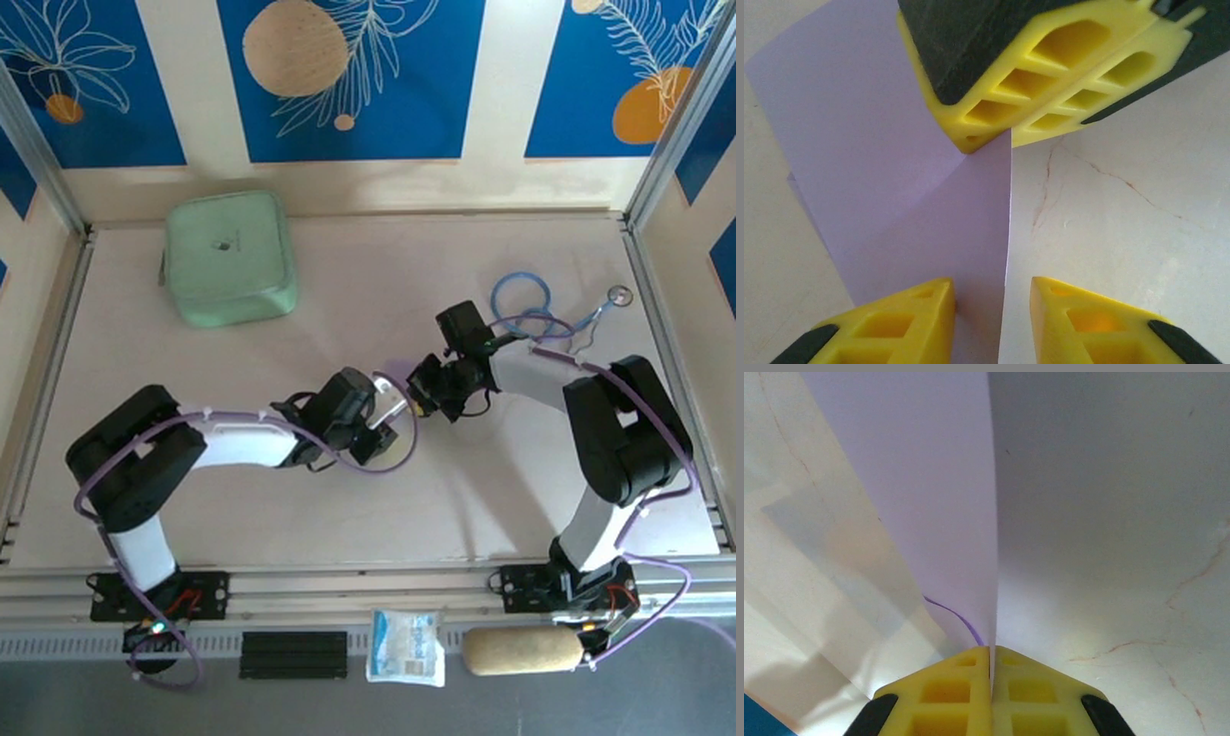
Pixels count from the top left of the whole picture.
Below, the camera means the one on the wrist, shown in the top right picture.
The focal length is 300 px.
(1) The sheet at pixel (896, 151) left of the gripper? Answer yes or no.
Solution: Yes.
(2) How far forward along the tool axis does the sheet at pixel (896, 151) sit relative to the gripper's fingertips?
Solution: Estimated 50 millimetres.
